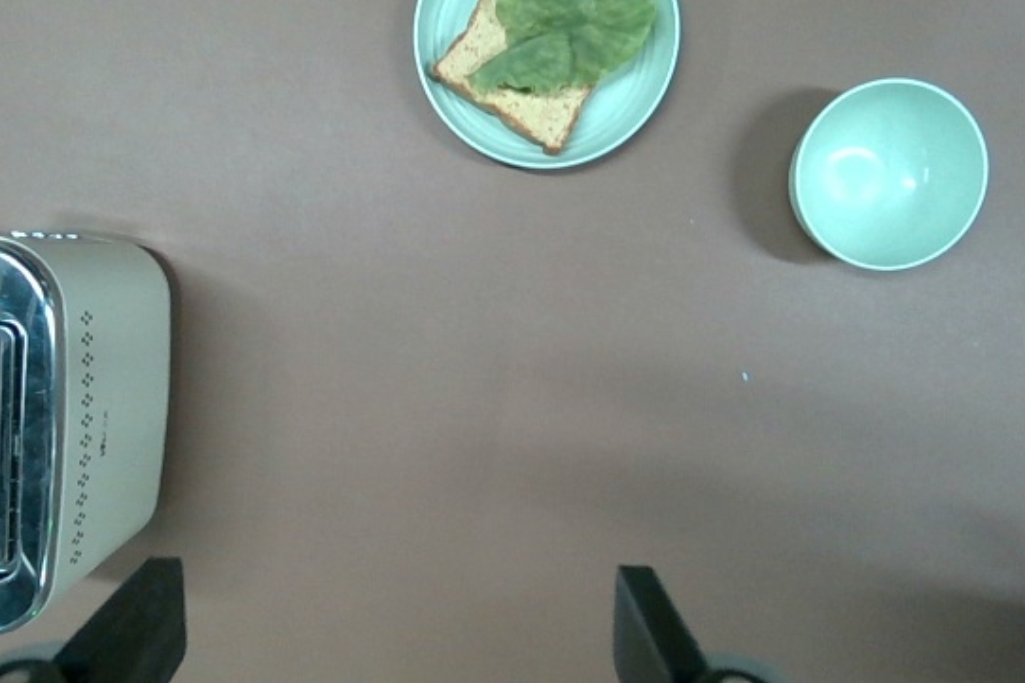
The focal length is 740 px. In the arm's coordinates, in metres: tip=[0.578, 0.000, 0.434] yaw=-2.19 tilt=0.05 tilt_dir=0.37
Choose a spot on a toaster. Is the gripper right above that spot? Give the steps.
Toaster: pixel (34, 333)
Spot straight below the gripper: (457, 371)
Gap right in the image: about -0.245 m
Gap up in the image: about 0.047 m
Image right, in the arm's axes = (cos(yaw), sin(yaw)) = (cos(-2.19), sin(-2.19)) = (-0.580, -0.814)
Image up, in the arm's axes = (-sin(yaw), cos(yaw)) = (0.814, -0.580)
Move = gap right * image right + gap up * image up = -0.245 * (-0.580, -0.814) + 0.047 * (0.814, -0.580) = (0.180, 0.172) m
New position = tip + move = (0.578, 0.000) + (0.180, 0.172) = (0.758, 0.172) m
Length of the move = sqrt(0.180^2 + 0.172^2) = 0.249 m
Lined up (within 0.02 m)? 0.249 >= 0.02, so no
